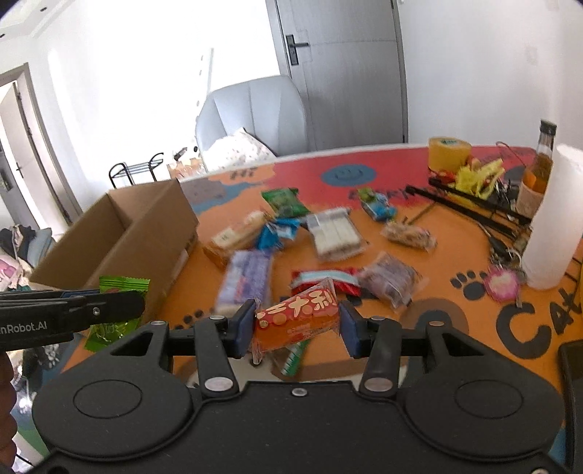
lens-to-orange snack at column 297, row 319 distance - 131 mm
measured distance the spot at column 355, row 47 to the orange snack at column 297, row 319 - 1961 mm
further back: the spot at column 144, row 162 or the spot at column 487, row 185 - The spot at column 144, row 162
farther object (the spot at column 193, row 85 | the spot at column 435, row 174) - The spot at column 193, row 85
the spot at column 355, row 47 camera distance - 1490 mm
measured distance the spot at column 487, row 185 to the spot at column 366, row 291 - 268 mm
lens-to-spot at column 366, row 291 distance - 261 mm
